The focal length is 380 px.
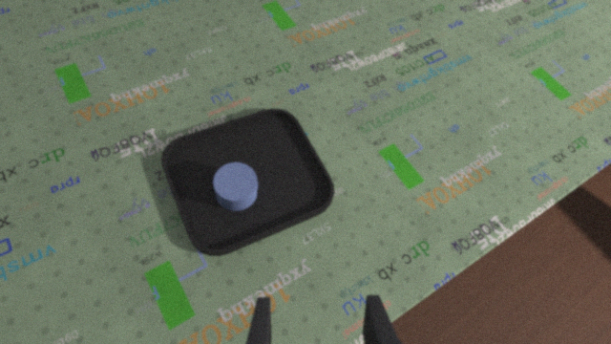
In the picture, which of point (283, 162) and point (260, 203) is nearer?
point (260, 203)

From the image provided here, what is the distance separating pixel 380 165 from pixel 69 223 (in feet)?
1.144

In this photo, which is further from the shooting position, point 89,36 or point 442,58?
point 442,58

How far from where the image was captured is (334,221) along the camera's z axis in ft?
1.404

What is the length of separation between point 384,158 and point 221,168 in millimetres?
199

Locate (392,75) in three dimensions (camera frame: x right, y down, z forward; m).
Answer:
(0.124, -0.137, 0.546)

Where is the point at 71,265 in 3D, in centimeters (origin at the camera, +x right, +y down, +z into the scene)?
(-22.9, 9.1, 37.4)

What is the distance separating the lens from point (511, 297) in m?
1.096

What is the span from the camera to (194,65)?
0.513m

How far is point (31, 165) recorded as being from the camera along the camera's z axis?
419 mm

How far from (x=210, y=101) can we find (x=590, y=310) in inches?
48.37

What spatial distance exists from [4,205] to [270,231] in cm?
27.5

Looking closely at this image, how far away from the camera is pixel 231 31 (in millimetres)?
552

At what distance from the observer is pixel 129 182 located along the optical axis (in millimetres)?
422

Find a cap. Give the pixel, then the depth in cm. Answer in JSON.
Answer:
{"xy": [235, 186], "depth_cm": 40.2}

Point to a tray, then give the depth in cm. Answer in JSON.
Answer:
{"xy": [277, 169], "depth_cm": 44.8}

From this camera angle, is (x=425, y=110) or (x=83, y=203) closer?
(x=83, y=203)

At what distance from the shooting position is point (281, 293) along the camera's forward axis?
1.259 feet

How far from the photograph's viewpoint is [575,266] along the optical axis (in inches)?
45.93
